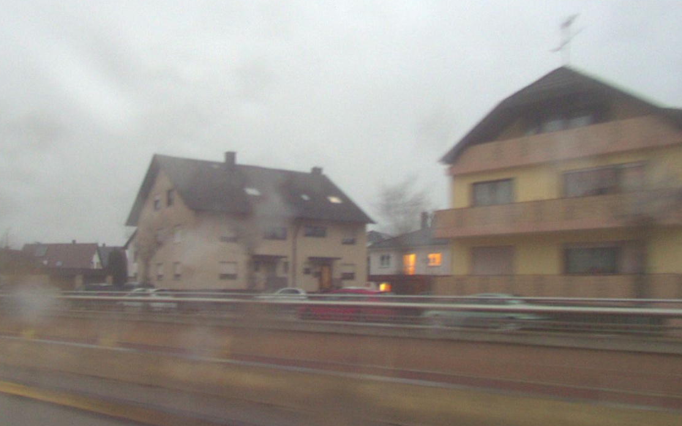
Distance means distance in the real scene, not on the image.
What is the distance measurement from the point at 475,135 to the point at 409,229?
11.0m

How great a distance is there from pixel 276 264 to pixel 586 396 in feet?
113

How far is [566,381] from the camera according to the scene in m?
12.7

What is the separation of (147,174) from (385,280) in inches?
906

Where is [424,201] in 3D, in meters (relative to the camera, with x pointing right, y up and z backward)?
(2.29, 0.29, -18.04)

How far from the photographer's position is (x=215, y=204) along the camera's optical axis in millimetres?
42575

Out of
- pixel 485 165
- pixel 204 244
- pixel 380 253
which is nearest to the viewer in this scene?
pixel 485 165

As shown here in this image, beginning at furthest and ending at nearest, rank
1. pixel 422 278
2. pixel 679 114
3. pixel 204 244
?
pixel 422 278, pixel 204 244, pixel 679 114

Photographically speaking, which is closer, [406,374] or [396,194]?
[406,374]

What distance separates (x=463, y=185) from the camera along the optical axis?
28467 millimetres

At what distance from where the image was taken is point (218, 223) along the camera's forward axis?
42645 mm

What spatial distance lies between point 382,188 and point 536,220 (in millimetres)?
8554

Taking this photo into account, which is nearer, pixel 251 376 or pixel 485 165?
pixel 251 376

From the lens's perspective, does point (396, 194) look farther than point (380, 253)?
No

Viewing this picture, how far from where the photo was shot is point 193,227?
136 ft

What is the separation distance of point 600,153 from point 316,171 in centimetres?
3303

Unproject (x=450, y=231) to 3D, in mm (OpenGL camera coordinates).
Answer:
(4530, -809, -27083)

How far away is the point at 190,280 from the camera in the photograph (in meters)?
41.4

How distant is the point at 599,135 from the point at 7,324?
2203 cm

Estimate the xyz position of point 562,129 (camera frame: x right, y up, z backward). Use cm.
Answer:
(894, 326, -2750)

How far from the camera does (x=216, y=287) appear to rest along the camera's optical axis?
4193 centimetres

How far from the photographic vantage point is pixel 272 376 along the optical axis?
53.1ft

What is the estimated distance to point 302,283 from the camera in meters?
46.7
